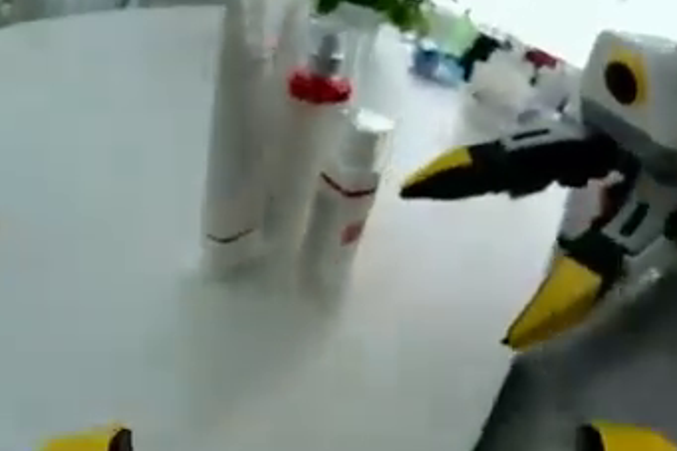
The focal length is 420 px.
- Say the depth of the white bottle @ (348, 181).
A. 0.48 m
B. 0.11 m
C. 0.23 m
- C
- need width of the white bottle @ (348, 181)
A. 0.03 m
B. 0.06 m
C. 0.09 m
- A
